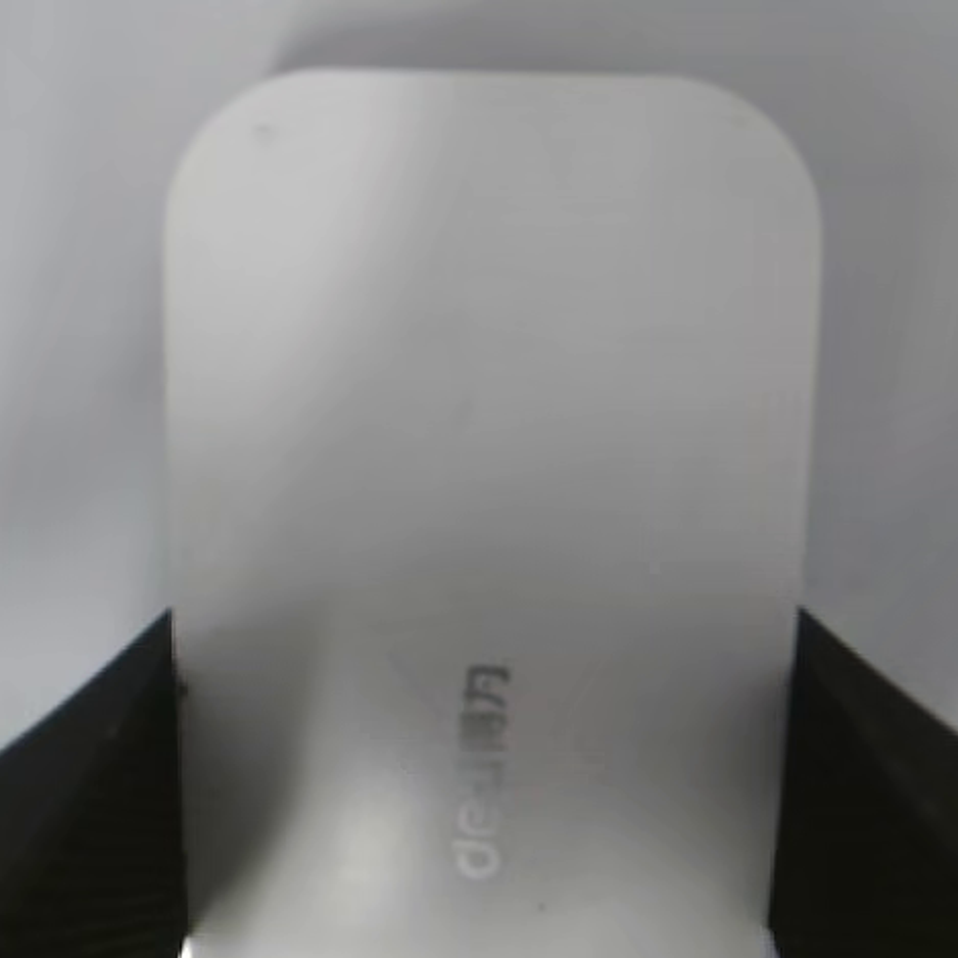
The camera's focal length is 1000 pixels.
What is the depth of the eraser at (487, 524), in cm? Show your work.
Physical size ≈ 6.3 cm
Opposite edges: (170, 524), (803, 524)
Apparent size = 803 - 170 = 633 px
Distance = focal length × physical size / apparent size = 1000 × 6.3 / 633 = 10.0 cm
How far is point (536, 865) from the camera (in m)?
0.105
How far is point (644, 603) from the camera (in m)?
0.102
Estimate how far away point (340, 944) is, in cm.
10.3
